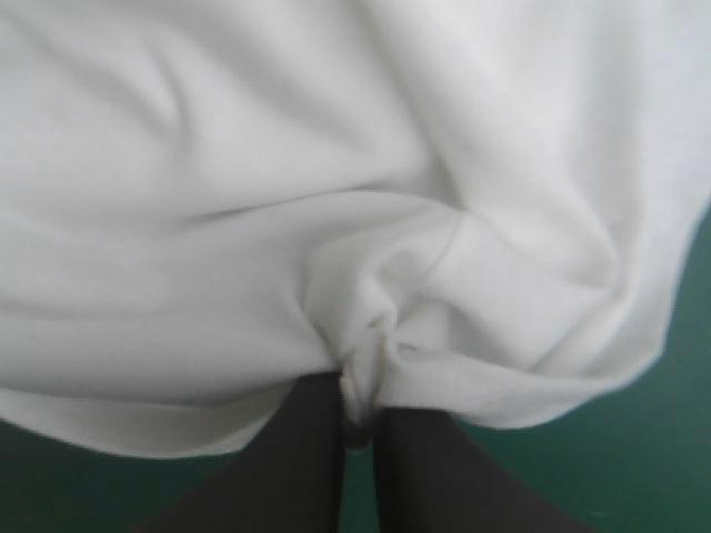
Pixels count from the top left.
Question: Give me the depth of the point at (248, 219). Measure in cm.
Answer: 10.4 cm

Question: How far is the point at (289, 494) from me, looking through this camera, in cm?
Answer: 6.6 cm

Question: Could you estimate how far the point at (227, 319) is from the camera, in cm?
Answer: 10.5 cm

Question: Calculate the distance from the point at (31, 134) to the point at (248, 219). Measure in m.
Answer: 0.040 m

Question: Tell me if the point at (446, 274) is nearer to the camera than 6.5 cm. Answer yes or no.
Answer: No

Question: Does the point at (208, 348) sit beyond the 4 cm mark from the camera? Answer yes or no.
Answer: Yes

